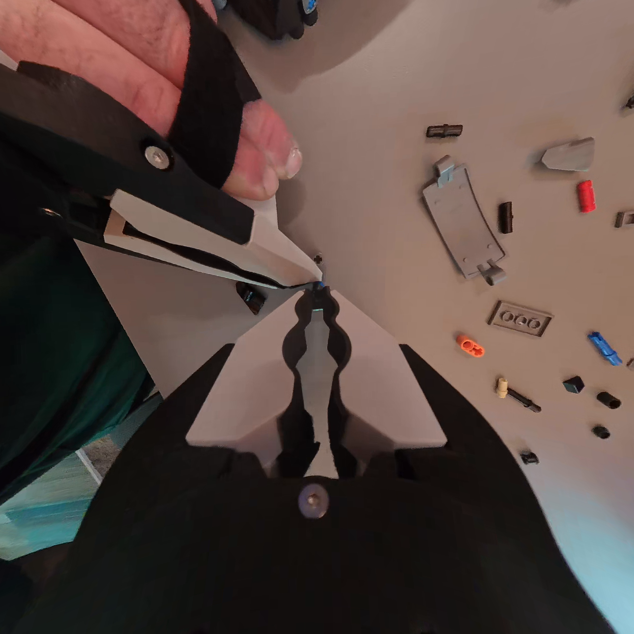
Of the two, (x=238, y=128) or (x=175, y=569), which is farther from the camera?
(x=238, y=128)

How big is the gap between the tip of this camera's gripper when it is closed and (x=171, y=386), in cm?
14.5

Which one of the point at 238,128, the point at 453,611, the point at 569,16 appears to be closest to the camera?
the point at 453,611

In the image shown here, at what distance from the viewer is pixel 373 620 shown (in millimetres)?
37

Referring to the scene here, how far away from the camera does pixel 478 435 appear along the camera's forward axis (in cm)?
6.5

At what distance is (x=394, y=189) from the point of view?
0.15m

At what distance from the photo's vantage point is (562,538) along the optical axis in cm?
20.9

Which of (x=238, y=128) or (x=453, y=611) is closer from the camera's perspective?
(x=453, y=611)

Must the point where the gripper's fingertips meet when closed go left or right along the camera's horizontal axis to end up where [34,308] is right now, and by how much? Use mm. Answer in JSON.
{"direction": "left", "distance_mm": 233}

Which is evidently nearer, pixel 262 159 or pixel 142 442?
pixel 142 442

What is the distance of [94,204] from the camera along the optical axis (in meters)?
0.08

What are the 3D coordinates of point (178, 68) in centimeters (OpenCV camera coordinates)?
(-4.1, -7.4, 7.9)

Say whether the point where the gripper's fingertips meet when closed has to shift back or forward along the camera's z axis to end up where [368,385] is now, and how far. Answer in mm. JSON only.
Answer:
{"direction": "back", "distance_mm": 75}

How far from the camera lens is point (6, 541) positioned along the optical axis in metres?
1.77

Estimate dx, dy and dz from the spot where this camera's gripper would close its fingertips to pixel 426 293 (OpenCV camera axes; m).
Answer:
(0.067, 0.000, 0.011)

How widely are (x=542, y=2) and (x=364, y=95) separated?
3.19 inches

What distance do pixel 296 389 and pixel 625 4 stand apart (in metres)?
0.21

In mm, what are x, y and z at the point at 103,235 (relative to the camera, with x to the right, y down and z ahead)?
(-90, -34, 112)

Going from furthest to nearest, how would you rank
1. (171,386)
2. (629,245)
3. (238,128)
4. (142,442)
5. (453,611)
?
(171,386)
(629,245)
(238,128)
(142,442)
(453,611)

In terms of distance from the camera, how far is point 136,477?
0.184 ft

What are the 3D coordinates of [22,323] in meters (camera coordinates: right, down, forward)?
(-0.234, 0.005, 0.212)

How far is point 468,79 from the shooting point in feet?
0.42

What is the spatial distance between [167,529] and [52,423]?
324 millimetres

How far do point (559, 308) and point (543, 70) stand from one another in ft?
0.40

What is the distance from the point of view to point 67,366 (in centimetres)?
25.2

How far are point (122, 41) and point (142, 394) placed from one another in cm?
44.5

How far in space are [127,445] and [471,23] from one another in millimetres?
210
